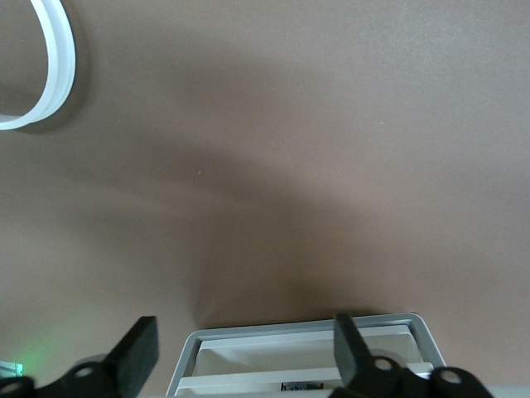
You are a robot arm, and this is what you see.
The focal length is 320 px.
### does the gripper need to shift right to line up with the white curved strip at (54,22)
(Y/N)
N.

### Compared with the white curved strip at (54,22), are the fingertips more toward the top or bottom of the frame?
The fingertips are closer to the bottom edge than the white curved strip at (54,22).

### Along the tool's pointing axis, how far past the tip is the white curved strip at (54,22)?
The gripper's remaining advance to be level with the white curved strip at (54,22) is 10.9 cm.

